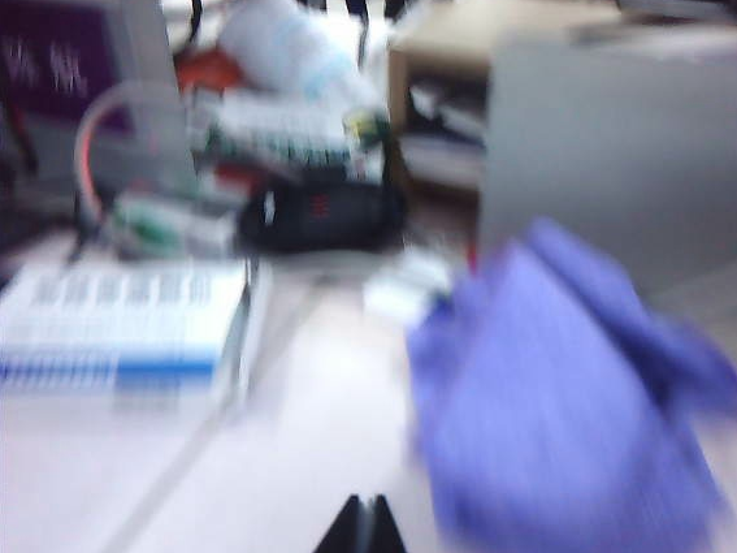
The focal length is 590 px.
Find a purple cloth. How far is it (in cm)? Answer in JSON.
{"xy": [559, 392], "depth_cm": 23.8}
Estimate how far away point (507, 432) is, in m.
0.23
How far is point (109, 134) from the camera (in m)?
0.39
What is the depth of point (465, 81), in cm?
37.9
